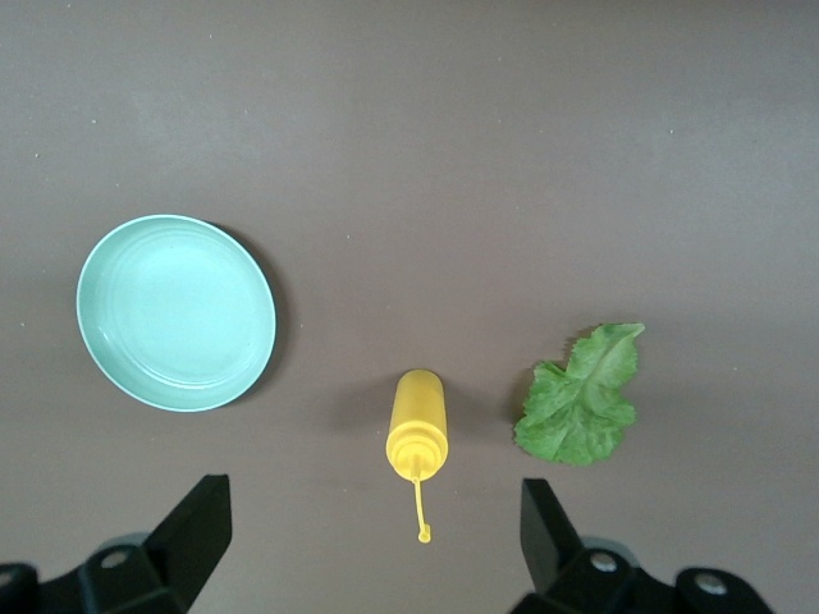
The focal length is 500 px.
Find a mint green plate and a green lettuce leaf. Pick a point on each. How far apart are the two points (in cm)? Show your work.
Mint green plate: pixel (177, 312), depth: about 50.1 cm
Green lettuce leaf: pixel (576, 409), depth: about 50.0 cm
Difference in the image plane: about 41.6 cm
Depth difference = 50.1 - 50.0 = 0.1 cm
Distance = sqrt(difference in the image plane^2 + depth difference^2) = sqrt(41.6^2 + 0.1^2) = 41.6 cm
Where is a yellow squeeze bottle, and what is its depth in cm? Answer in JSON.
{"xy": [416, 440], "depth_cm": 32.5}
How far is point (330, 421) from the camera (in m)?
0.53
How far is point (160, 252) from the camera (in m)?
0.49
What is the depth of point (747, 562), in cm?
54.1
